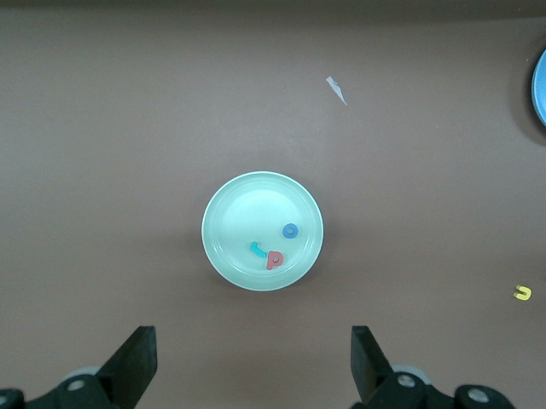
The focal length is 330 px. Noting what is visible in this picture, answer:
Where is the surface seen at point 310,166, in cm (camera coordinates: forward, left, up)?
(55.8, -5.9, 7.0)

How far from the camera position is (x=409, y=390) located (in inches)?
3.90

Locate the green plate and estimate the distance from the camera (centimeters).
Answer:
(242, 213), 55.8 centimeters

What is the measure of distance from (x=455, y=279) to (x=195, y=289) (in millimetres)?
458

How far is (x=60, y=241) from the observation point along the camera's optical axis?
557 mm

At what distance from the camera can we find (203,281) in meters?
0.571

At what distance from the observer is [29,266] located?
22.02 inches

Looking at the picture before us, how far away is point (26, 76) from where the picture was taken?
0.530 m

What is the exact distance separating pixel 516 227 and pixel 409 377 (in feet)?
1.996

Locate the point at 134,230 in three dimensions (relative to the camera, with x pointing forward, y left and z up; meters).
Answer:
(0.559, 0.240, -0.038)

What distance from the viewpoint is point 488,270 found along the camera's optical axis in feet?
1.915

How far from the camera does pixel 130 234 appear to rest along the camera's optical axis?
55.9cm

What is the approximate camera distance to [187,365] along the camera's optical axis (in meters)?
0.584

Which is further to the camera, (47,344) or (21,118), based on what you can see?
(47,344)

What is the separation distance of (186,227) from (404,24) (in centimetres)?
49.5

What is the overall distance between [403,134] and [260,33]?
288 mm
